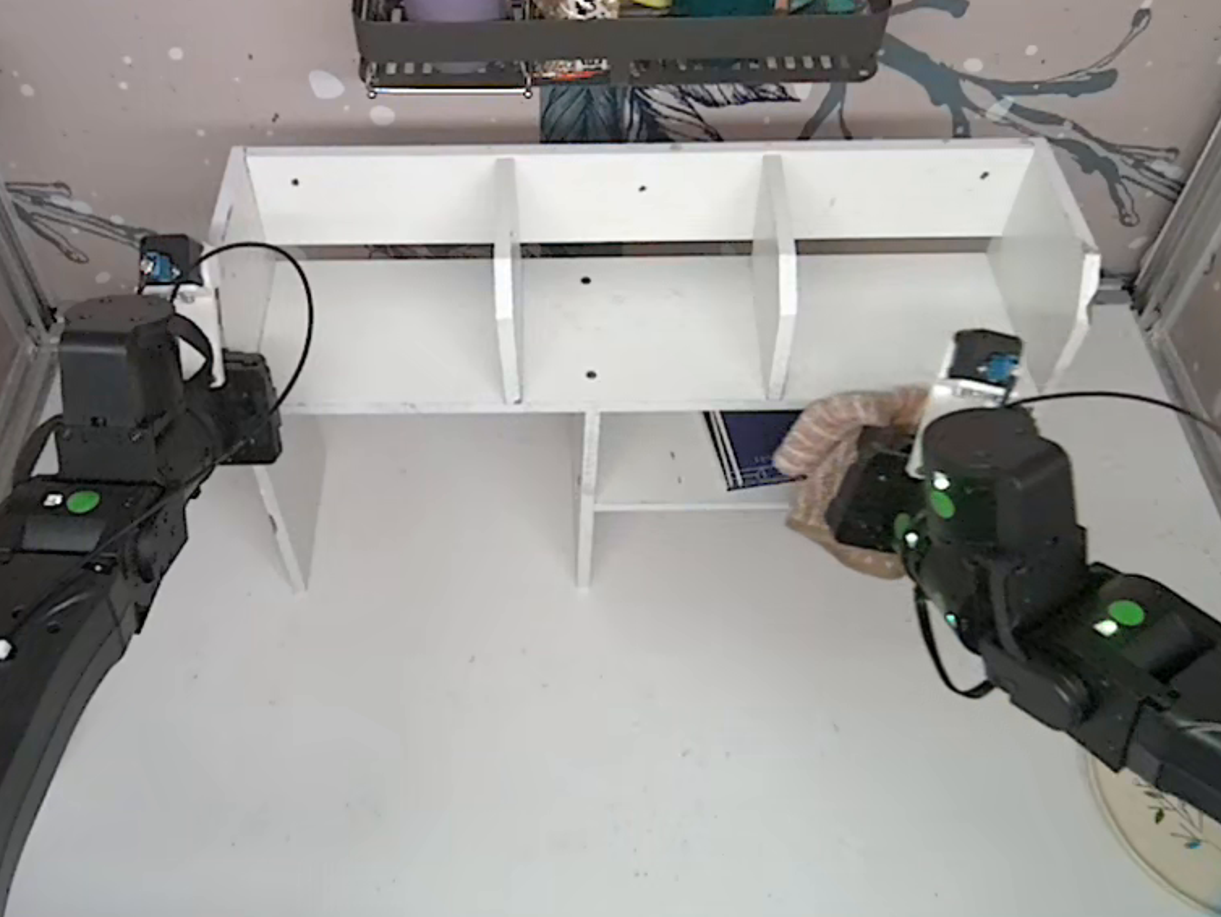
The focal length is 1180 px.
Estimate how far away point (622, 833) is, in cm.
88.0
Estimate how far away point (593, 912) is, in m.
0.872
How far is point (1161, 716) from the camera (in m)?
0.521
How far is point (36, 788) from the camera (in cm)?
49.2
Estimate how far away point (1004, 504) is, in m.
0.570
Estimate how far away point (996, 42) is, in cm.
108.9
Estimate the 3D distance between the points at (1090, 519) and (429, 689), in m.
0.611
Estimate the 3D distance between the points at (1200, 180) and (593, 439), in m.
0.719
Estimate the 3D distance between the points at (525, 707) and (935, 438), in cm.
47.8
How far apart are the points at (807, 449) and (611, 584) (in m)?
0.268
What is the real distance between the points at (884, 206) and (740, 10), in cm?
17.8
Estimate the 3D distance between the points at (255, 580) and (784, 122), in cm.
66.0
